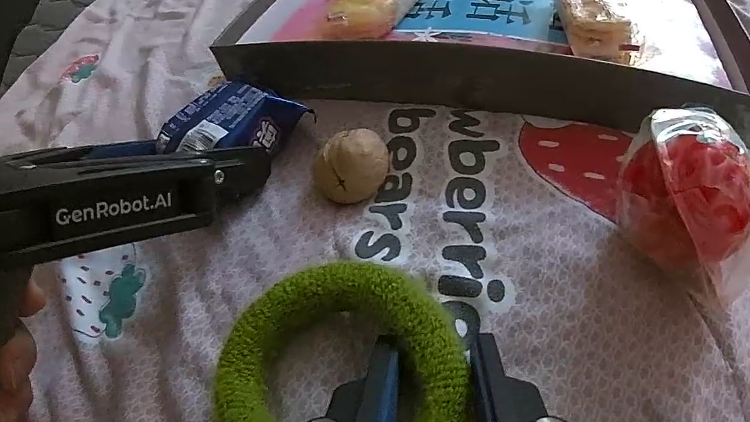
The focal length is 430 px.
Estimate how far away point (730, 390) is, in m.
0.107
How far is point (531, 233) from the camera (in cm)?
15.4
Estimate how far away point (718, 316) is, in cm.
12.2
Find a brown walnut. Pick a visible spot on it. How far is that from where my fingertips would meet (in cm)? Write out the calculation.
Where the fingertips would meet: at (441, 356), depth ~ 12.9 cm
Brown walnut: at (350, 174), depth ~ 16.5 cm
Forward = object depth - fingertip depth = 16.5 - 12.9 = 3.6 cm
Right of the fingertips ~ -3.5 cm
Down from the fingertips ~ -6.2 cm
Distance = sqrt(forward**2 + right**2 + down**2) = sqrt(3.6**2 + (-3.5)**2 + (-6.2)**2) = 8.0 cm
